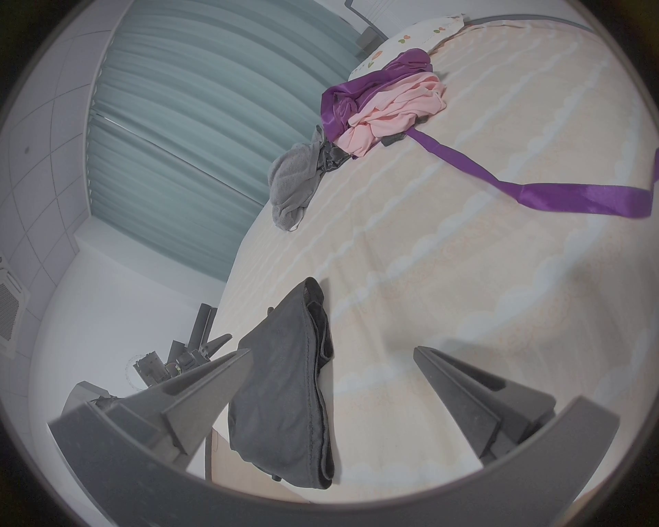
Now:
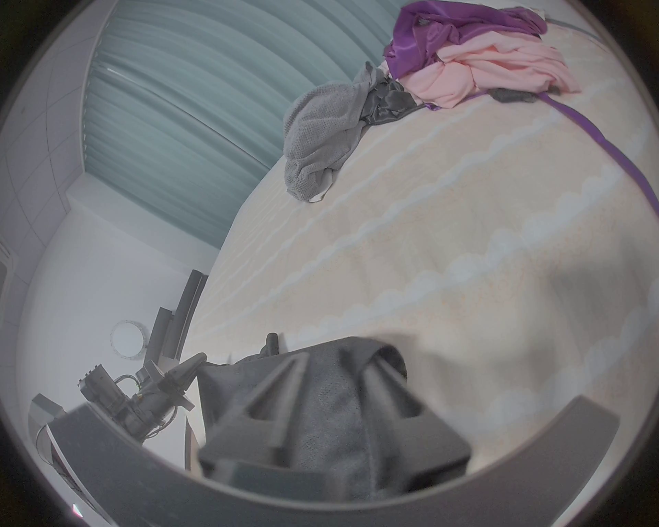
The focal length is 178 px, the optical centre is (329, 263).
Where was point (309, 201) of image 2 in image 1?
[289, 230]
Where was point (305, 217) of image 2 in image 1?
[288, 241]
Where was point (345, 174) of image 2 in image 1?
[309, 210]
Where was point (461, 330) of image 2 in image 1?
[340, 272]
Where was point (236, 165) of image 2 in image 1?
[234, 204]
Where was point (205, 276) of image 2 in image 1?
[214, 307]
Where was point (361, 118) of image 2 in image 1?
[318, 168]
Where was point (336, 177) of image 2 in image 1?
[305, 212]
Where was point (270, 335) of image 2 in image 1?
[269, 308]
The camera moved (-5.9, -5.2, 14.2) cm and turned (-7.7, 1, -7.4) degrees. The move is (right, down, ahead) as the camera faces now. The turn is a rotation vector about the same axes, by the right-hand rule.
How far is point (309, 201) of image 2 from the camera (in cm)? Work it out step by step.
In image 1: (289, 230)
Lens distortion: small
Corrected for the turn = (289, 230) rotated by (7.7, -1, 7.4) degrees = (291, 199)
Disparity in x = 291 - 309 = -18 px
Pixels from centre = 291 - 329 = -38 px
Depth = (focal length * move right - pixels from centre * move ahead) / disparity = (178 * (-5.9) - (-38) * 14.2) / (-18) = (-1050.2 - (-539.6)) / (-18) = -510.6 / (-18) = 28.4 cm
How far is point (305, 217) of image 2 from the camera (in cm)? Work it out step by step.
In image 1: (288, 241)
Lens distortion: small
Corrected for the turn = (288, 241) rotated by (7.7, -1, 7.4) degrees = (288, 211)
Disparity in x = 288 - 305 = -17 px
Pixels from centre = 288 - 329 = -41 px
Depth = (focal length * move right - pixels from centre * move ahead) / disparity = (178 * (-5.9) - (-41) * 14.2) / (-17) = (-1050.2 - (-582.2)) / (-17) = -468 / (-17) = 27.5 cm
